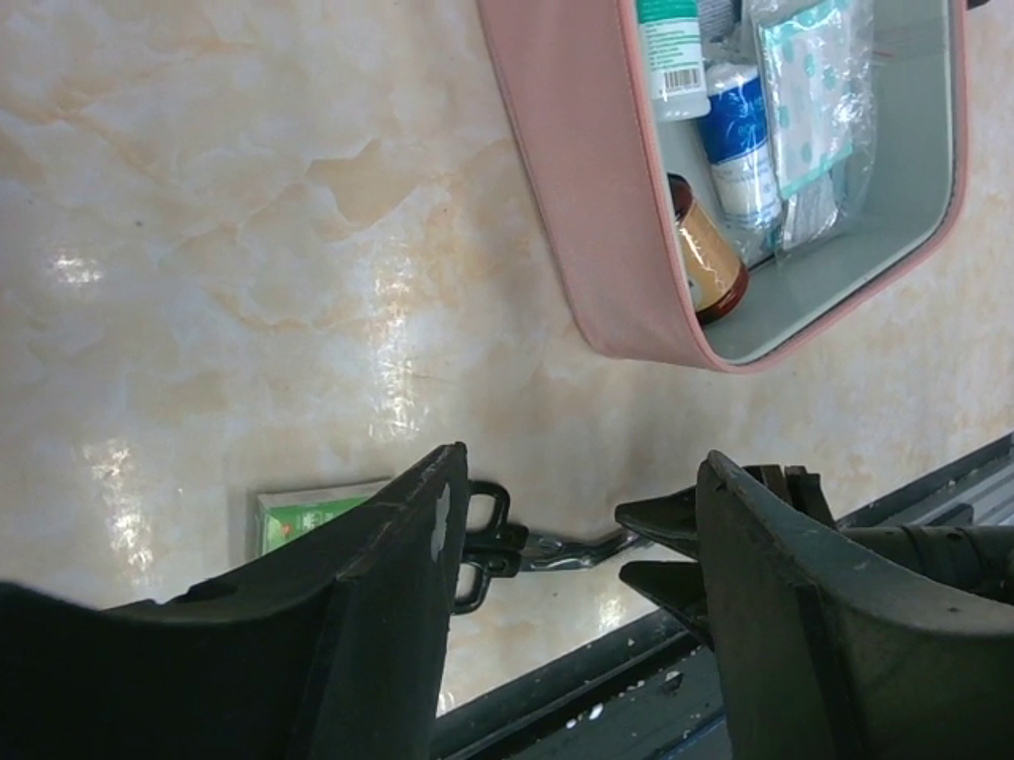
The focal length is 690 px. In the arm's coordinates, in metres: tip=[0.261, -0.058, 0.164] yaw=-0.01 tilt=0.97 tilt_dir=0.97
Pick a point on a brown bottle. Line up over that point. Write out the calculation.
Brown bottle: at (716, 269)
Where the gripper would land: (331, 393)
Gap right in the image ≈ 0.166 m
Gap up in the image ≈ 0.051 m
Image right, in the arm's axes = (cos(yaw), sin(yaw)) = (cos(-0.01), sin(-0.01)) = (1.000, -0.010)
Image up, in the arm's axes = (-sin(yaw), cos(yaw)) = (0.010, 1.000)
Move = gap right × image right + gap up × image up = 0.166 × (1.000, -0.010) + 0.051 × (0.010, 1.000) = (0.167, 0.049) m
Target = tip + move = (0.261, -0.058) + (0.167, 0.049) = (0.428, -0.009) m
Length of the move = √(0.167² + 0.049²) = 0.174 m
Lined up already (within 0.02 m)? 0.174 ≥ 0.02, so no
